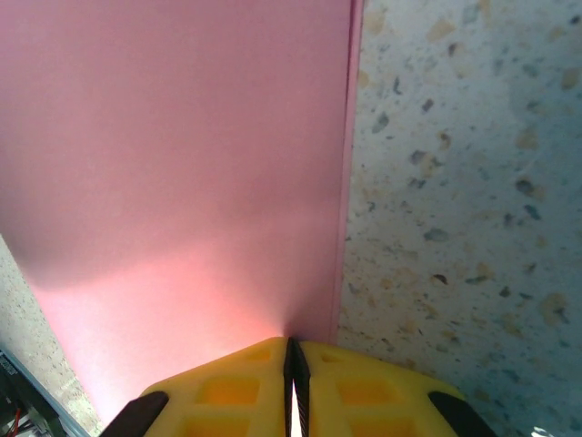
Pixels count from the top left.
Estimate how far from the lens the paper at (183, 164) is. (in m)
Roughly 0.090 m.
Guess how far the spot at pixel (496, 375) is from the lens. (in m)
It's 0.062 m away.
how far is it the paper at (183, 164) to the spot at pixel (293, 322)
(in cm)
Around 4.8 cm, point to point.
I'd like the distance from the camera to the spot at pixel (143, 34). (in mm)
Maybe 80 mm.
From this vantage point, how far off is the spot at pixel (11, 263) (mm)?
228 mm from the camera.
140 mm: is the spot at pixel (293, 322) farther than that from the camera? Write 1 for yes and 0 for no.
0
